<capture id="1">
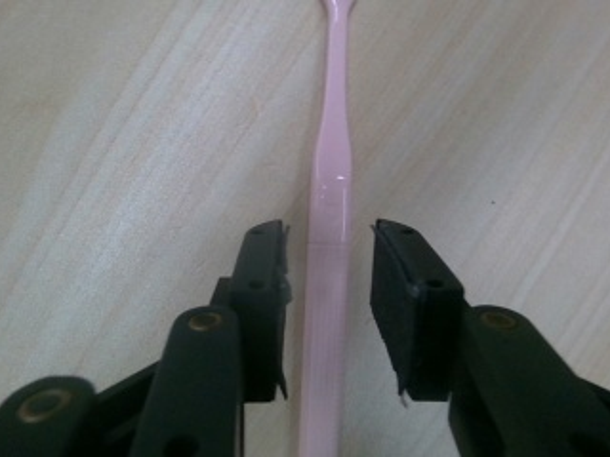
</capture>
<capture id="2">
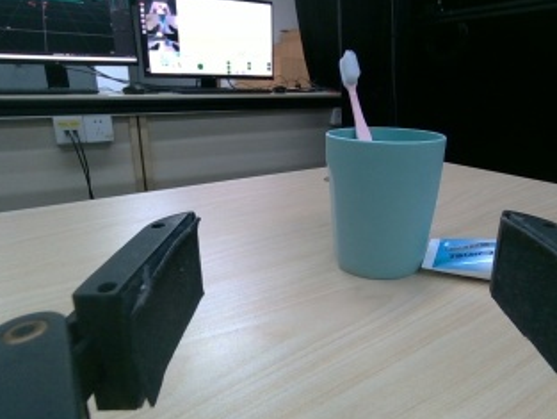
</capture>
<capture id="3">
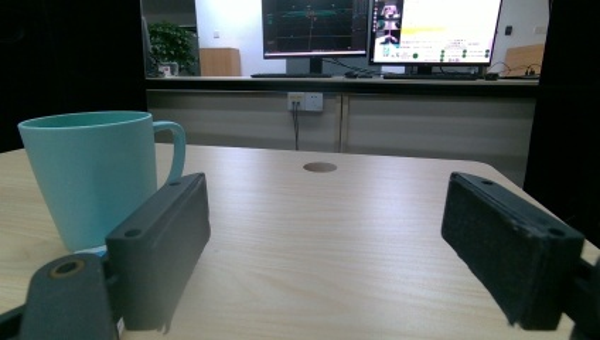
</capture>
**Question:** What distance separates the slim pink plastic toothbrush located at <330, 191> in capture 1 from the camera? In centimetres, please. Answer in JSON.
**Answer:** {"answer_cm": 13.0}

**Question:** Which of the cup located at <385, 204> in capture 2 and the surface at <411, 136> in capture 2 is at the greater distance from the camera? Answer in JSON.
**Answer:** {"answer": "surface at <411, 136> in capture 2"}

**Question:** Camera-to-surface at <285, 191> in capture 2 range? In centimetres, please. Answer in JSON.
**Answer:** {"answer_cm": 50.5}

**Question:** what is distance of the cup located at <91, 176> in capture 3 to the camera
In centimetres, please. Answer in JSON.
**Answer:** {"answer_cm": 21.3}

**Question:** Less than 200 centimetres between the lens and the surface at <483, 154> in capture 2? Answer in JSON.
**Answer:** {"answer": true}

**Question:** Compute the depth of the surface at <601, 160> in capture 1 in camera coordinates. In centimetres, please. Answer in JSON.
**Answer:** {"answer_cm": 14.7}

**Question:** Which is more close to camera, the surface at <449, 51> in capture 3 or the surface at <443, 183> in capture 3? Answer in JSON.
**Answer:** {"answer": "surface at <443, 183> in capture 3"}

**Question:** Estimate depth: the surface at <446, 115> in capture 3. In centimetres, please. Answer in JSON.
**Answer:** {"answer_cm": 134.2}

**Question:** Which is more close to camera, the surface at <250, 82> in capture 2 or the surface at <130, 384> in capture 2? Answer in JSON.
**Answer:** {"answer": "surface at <130, 384> in capture 2"}

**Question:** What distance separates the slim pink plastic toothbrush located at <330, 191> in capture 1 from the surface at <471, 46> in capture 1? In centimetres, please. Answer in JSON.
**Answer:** {"answer_cm": 6.7}

